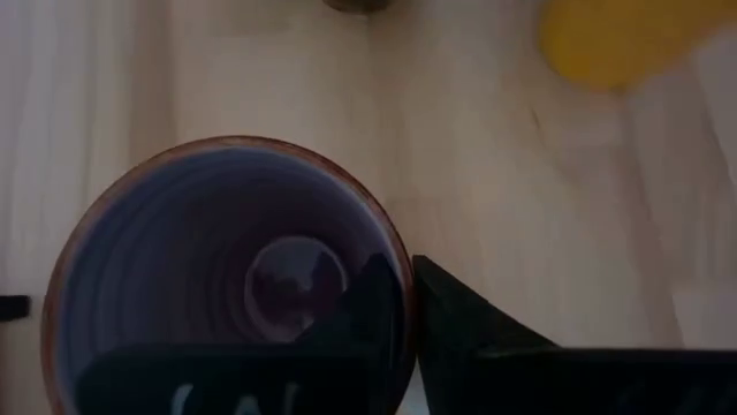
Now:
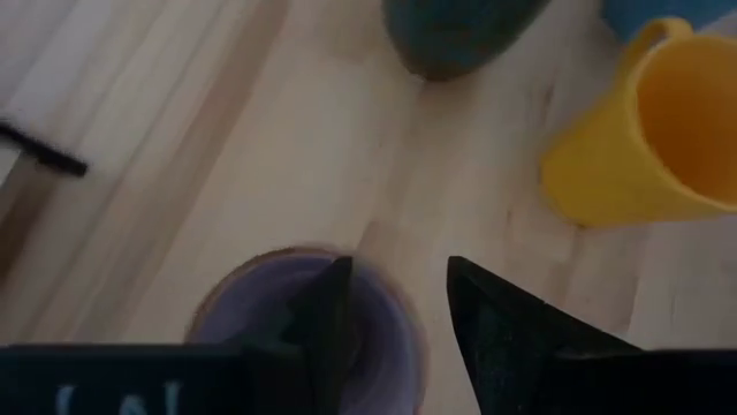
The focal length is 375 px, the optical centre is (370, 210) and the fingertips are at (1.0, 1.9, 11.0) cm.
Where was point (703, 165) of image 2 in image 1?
out of view
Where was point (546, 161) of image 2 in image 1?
[548, 42]
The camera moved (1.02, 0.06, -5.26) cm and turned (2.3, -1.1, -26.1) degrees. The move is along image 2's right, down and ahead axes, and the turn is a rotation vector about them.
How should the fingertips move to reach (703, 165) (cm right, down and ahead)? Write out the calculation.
Match in image 1: out of view, so can't triangulate
Depth ≈ 20.7 cm
Right of the camera ≈ 18.6 cm
Down from the camera ≈ -2.5 cm
Offset = (right, down, depth) − fingertips = (18.6, -2.5, 20.7) − (1.0, 1.9, 11.0) = (17.6, -4.4, 9.7) cm
Is that point where the fingertips would close? no
